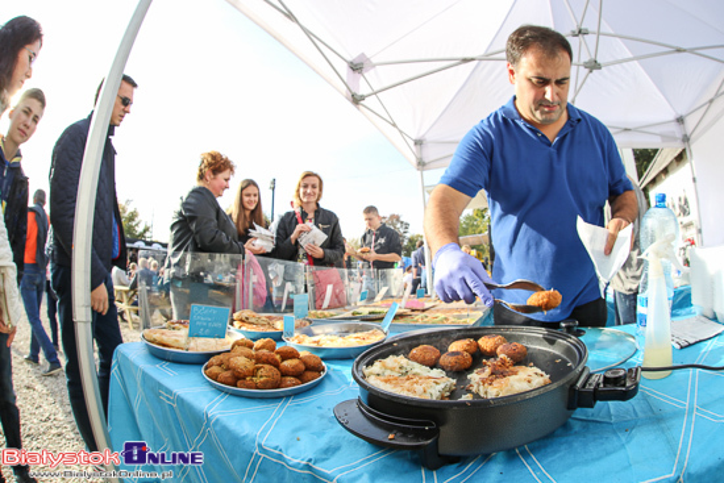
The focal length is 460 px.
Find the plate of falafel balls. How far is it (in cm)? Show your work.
Location: (263, 370)
Opposite edges: (202, 369), (325, 370)
Size in the image = √((325 - 202)² + (370 - 369)²) = 123 px
Actual size ≈ 31.1 cm
Distance from the camera = focal length × actual size / size in the image = 460 × 31.1 / 123 = 116.3 cm
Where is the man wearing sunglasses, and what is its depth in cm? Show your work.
Location: (100, 249)
Opposite edges: (90, 449), (100, 86)
Size in the image = √((100 - 90)² + (449 - 86)²) = 363 px
Actual size ≈ 164.4 cm
Distance from the camera = focal length × actual size / size in the image = 460 × 164.4 / 363 = 208.3 cm
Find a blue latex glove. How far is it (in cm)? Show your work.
Location: (460, 277)
Opposite edges: (436, 253), (489, 305)
Size in the image = √((489 - 436)² + (305 - 253)²) = 74 px
Actual size ≈ 18.0 cm
Distance from the camera = focal length × actual size / size in the image = 460 × 18.0 / 74 = 111.9 cm
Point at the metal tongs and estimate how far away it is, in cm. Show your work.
Location: (517, 287)
Opposite edges: (486, 284), (541, 308)
Size in the image = √((541 - 486)² + (308 - 284)²) = 60 px
Actual size ≈ 14.7 cm
Distance from the camera = focal length × actual size / size in the image = 460 × 14.7 / 60 = 112.7 cm
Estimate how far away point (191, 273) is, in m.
1.966
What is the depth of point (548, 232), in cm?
156.5
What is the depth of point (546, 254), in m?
1.559
